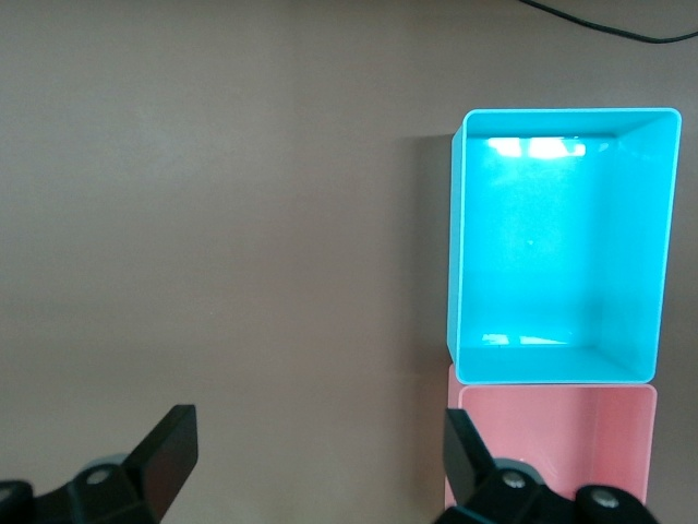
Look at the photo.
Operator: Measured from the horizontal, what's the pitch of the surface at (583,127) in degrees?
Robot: 82°
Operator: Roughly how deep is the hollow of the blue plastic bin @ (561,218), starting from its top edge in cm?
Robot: 9.3 cm
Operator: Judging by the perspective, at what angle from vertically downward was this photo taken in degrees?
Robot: 8°
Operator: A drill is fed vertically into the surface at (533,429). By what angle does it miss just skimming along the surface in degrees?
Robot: 90°
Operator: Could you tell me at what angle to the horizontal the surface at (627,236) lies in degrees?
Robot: 86°
